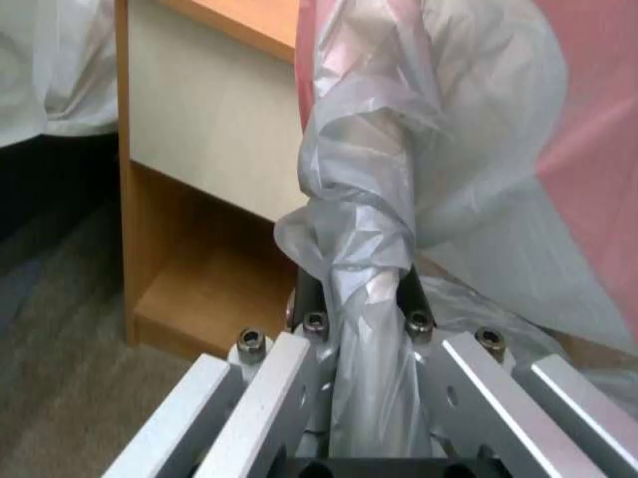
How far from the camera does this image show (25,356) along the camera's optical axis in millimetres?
492

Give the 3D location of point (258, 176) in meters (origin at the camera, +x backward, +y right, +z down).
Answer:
(-0.392, -0.072, -0.056)

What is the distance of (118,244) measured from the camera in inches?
26.08

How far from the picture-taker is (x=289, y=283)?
67.9cm

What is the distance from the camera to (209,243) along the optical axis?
678 millimetres

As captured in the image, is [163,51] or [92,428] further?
[92,428]

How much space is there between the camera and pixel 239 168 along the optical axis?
0.391m

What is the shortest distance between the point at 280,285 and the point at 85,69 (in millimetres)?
415

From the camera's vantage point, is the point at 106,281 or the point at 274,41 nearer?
the point at 274,41

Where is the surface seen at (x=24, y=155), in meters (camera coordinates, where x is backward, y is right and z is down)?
(-0.364, -0.333, -0.070)

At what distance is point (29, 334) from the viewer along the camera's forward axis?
51.3 cm

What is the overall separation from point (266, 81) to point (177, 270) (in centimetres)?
37.6

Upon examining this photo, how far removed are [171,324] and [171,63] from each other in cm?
32.1

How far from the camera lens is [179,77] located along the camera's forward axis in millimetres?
356

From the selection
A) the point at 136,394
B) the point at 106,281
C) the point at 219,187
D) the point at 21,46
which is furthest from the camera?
the point at 106,281

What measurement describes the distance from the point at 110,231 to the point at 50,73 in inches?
19.67

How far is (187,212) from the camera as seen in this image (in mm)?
642

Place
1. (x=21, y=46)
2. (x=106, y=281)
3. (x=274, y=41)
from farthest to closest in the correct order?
1. (x=106, y=281)
2. (x=274, y=41)
3. (x=21, y=46)

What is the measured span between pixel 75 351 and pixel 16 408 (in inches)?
3.36

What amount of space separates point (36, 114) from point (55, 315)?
0.392m

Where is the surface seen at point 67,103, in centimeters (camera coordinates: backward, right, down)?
(-37.8, -29.5, -11.8)

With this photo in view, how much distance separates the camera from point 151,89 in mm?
367

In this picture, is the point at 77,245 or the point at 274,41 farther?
the point at 77,245
